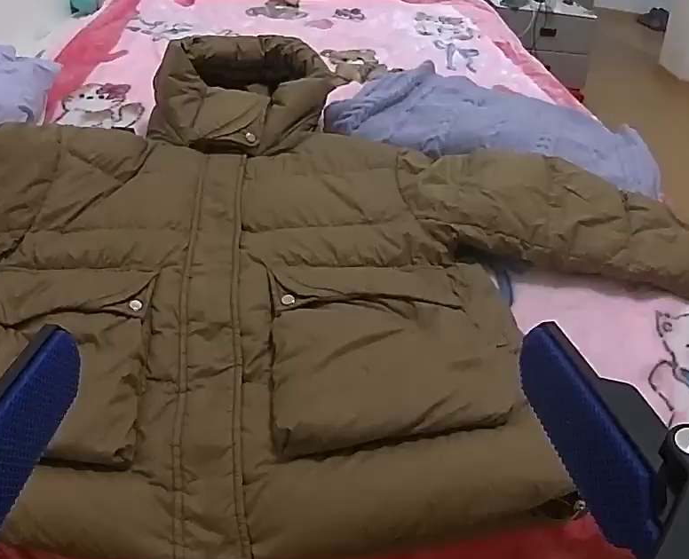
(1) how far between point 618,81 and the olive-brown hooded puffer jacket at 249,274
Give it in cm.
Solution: About 263.8cm.
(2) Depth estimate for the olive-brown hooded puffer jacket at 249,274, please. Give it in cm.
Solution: The depth is 55.5cm.
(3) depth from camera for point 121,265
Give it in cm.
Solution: Looks like 54.2cm.
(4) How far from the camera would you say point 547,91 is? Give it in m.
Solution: 1.121m from the camera.
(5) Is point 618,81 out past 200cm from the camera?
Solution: yes
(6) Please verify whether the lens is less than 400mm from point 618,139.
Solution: no
